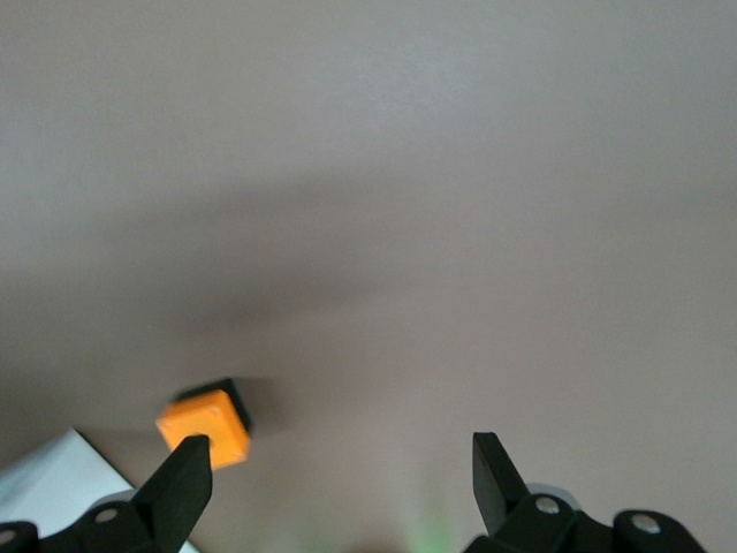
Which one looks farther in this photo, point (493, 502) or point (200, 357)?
point (200, 357)

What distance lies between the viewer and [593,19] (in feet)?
1.447

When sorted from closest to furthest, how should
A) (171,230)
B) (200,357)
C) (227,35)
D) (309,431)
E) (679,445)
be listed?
(227,35), (171,230), (200,357), (309,431), (679,445)

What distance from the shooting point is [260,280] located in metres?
0.511

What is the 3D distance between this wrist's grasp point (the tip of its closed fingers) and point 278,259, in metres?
0.363

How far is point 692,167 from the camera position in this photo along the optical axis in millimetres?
495

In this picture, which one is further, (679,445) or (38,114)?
(679,445)

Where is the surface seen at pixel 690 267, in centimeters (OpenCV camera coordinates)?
(38.7, -1.3, 53.6)

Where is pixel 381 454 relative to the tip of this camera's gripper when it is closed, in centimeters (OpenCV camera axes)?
(2.5, 17.8, 43.7)

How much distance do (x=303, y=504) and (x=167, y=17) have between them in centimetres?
60.8

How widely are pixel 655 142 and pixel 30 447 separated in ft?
2.741

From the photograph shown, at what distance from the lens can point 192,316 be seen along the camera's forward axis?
0.520 metres

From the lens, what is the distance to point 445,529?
653mm

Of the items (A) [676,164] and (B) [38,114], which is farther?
(A) [676,164]

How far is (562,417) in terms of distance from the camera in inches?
23.52

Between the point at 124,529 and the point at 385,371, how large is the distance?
467 mm

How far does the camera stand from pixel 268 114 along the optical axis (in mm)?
454

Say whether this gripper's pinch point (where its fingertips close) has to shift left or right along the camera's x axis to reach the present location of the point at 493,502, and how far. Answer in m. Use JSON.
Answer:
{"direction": "right", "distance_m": 0.046}

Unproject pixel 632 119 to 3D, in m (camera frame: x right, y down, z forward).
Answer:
(0.281, -0.171, 0.475)

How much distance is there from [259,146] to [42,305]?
313mm

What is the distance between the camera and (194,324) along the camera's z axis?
524mm

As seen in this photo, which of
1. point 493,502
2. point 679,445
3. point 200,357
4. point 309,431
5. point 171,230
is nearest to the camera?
point 493,502

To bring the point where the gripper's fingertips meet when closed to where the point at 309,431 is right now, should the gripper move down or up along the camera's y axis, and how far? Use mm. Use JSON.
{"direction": "down", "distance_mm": 141}

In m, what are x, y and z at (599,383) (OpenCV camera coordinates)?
(0.300, 0.138, 0.582)

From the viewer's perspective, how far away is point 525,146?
47.9 cm

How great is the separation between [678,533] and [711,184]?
548 millimetres

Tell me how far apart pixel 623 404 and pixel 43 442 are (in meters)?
0.761
